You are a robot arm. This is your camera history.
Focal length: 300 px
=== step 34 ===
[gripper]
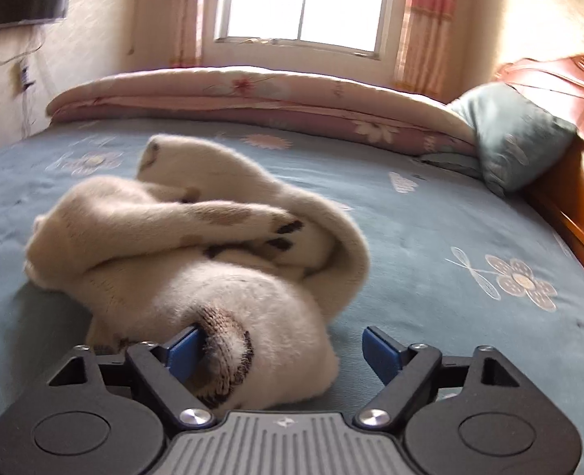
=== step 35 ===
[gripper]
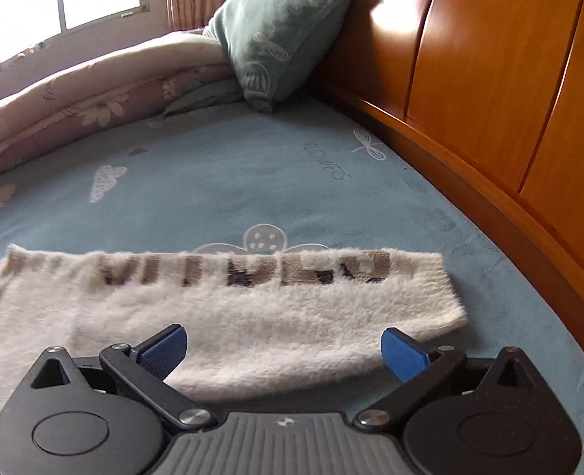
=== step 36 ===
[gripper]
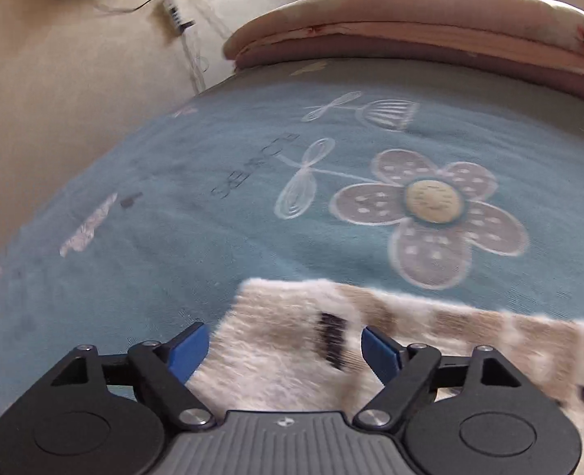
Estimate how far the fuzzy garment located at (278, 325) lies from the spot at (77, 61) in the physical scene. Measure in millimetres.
1364 millimeters
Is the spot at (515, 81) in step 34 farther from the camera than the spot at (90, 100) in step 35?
yes
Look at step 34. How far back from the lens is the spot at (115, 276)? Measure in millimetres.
164 millimeters
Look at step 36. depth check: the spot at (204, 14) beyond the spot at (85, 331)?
yes
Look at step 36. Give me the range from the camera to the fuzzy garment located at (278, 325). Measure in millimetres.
183 millimeters
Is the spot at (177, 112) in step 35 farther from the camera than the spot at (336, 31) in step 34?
no
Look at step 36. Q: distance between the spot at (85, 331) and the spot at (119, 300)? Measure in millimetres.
51 millimeters
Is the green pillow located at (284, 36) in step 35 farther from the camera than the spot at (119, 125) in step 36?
no
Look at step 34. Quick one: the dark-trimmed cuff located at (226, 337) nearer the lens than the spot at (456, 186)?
yes
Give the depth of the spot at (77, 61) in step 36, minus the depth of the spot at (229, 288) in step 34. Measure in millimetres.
712 millimeters
